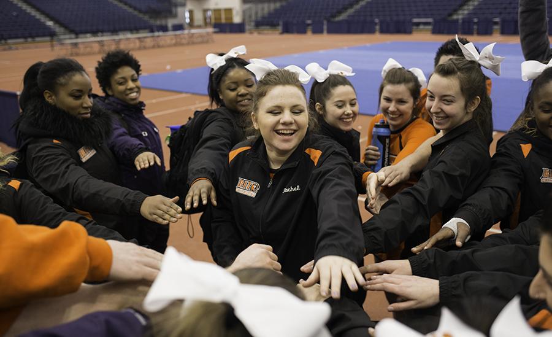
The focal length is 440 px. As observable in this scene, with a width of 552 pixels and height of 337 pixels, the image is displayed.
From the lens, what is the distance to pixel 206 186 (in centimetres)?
240

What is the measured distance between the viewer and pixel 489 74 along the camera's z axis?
461 inches

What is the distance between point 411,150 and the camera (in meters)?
3.02

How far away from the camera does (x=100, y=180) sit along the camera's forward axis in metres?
2.62

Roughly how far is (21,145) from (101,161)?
0.48 metres

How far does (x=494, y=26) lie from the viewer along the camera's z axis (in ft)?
77.3

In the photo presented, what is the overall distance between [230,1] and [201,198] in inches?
1485

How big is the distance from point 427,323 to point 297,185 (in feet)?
3.03

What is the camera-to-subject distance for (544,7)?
130 inches

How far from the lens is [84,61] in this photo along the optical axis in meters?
18.2

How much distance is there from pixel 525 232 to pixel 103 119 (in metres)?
2.67

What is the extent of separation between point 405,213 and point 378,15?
29022 mm

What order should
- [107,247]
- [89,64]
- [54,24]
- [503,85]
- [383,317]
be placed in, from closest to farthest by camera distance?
[107,247], [383,317], [503,85], [89,64], [54,24]

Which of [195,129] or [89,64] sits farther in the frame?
[89,64]

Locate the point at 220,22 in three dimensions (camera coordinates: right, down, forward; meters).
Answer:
(-4.80, -12.63, 38.28)

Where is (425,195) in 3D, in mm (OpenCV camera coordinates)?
(739, 133, 2180)

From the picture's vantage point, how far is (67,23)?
28.3 metres

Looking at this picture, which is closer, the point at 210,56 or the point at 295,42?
the point at 210,56

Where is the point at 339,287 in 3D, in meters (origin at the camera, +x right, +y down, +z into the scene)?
(0.21, 0.39, 1.46)

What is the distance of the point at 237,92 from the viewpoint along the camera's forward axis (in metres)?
3.28

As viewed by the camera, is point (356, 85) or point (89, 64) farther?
point (89, 64)

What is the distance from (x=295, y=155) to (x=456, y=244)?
862 millimetres

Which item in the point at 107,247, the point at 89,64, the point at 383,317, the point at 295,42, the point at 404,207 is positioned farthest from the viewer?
the point at 295,42
